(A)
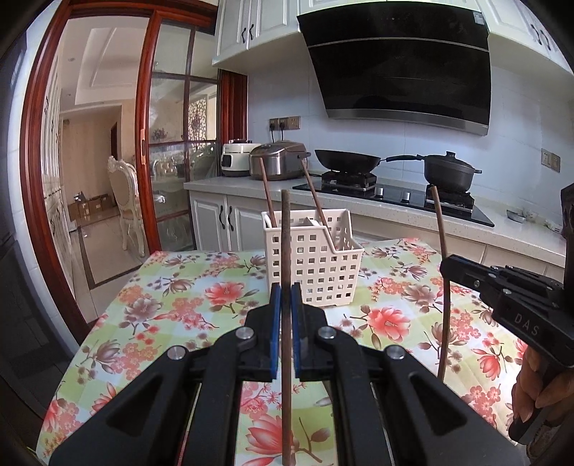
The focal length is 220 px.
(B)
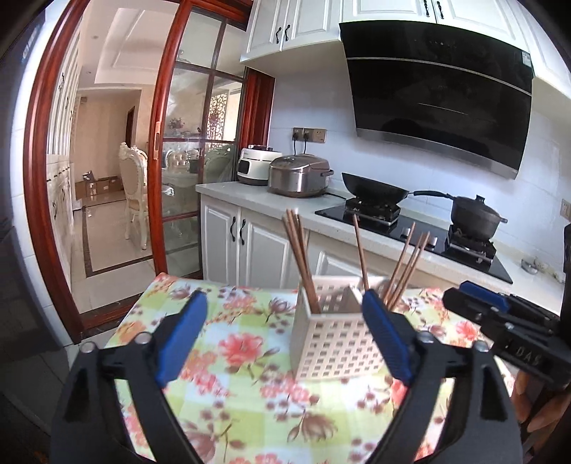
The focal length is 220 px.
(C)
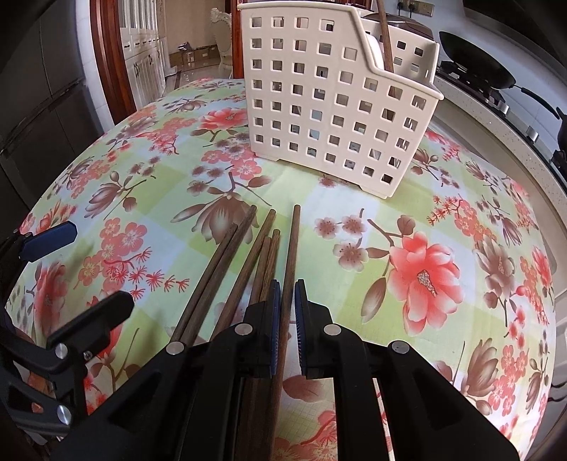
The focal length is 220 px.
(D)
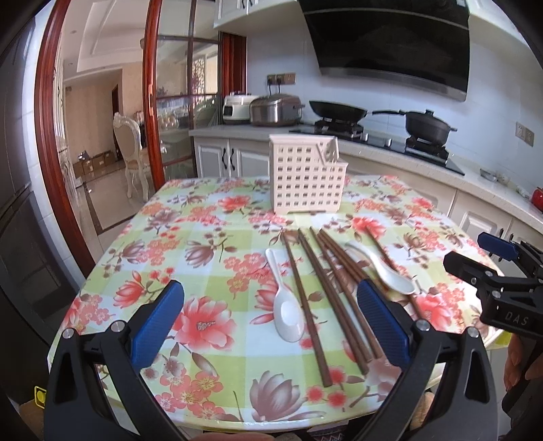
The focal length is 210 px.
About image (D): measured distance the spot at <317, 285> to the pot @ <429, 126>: 0.85 m
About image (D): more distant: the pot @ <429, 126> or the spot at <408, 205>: the pot @ <429, 126>
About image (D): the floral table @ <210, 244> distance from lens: 0.34 m
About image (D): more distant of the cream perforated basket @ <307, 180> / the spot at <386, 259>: the cream perforated basket @ <307, 180>
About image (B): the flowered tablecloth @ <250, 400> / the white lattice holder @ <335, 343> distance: 0.15 m
